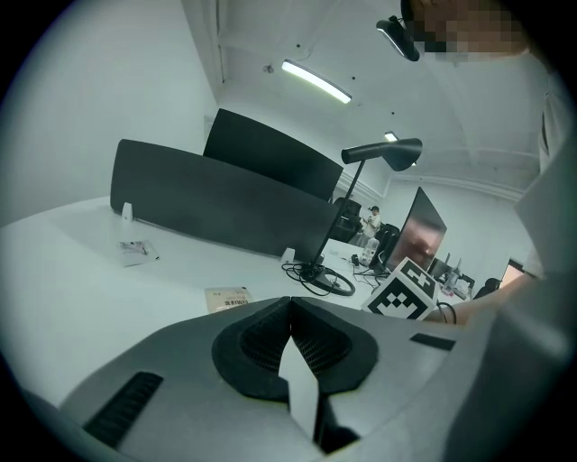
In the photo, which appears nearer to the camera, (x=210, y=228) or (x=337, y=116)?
(x=210, y=228)

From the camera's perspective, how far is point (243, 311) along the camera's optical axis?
77 mm

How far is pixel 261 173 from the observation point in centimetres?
52.7

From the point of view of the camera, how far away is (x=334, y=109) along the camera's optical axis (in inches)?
97.34

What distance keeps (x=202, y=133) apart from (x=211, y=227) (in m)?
3.268

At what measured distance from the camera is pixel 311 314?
0.080m

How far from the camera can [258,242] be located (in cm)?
44.3

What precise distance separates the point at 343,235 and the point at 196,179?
1.585 meters

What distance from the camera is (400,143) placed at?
1.081 ft

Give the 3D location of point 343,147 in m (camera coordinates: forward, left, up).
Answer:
(3.166, -1.421, 2.210)

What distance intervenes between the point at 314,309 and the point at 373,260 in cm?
75.5

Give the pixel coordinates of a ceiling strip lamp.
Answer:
(315,82)

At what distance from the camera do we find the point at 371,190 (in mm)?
3634

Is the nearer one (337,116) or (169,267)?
(169,267)

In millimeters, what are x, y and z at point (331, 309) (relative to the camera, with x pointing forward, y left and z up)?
(82, -28, -53)

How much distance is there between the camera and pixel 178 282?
0.701 ft

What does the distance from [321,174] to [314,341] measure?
2.115 ft

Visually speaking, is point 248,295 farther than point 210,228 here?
No
